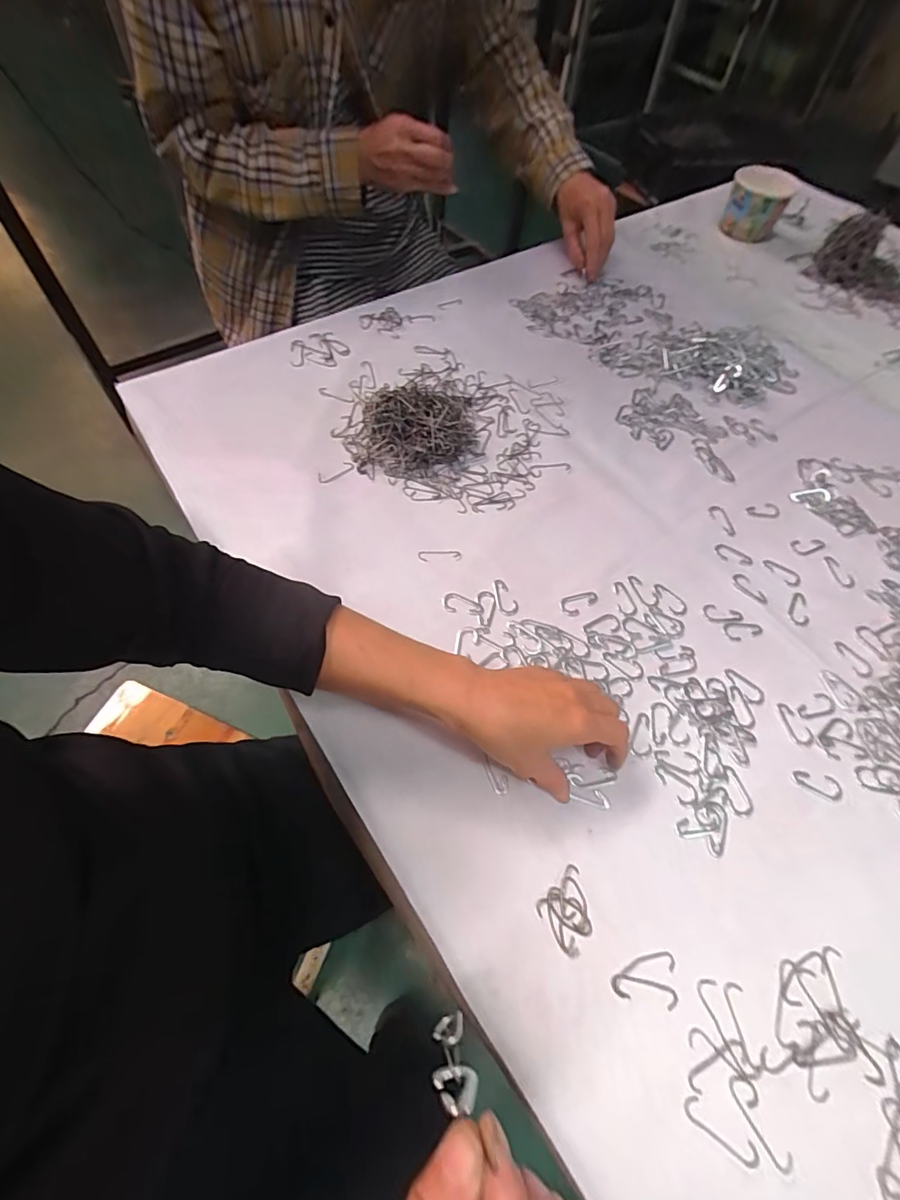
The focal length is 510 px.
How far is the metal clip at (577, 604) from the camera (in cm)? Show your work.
Edges: (561, 609), (598, 599)
Actual span ≈ 3.5 cm
Span in the image = √((598 − 561)² + (609 − 599)²) = 38 px
Depth = focal length × actual span / span in the image = 510 × 3.5 / 38 = 47.0 cm
